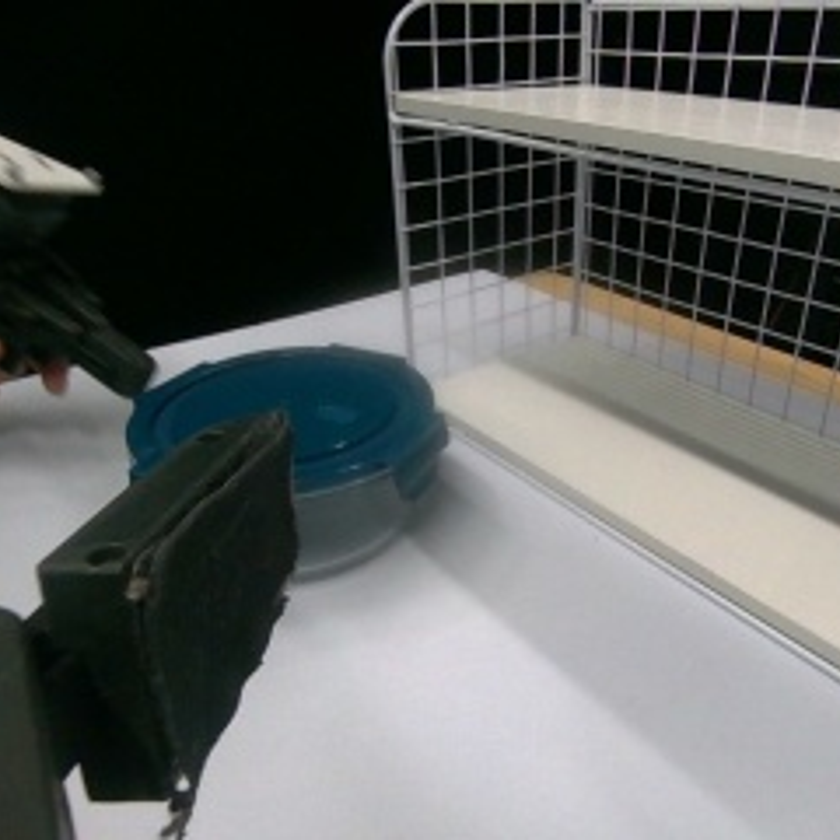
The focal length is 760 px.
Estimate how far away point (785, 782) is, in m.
0.271
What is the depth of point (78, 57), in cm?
86.9
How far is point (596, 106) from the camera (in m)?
0.388
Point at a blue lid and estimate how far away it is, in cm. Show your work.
Pixel: (351, 393)
Opposite edges: (135, 413), (442, 423)
Size in the image = √((442 - 135)² + (423 - 413)²) = 307 px
Actual size ≈ 15.3 cm
Distance from the camera = focal length · actual size / size in the image = 760 · 15.3 / 307 = 37.9 cm
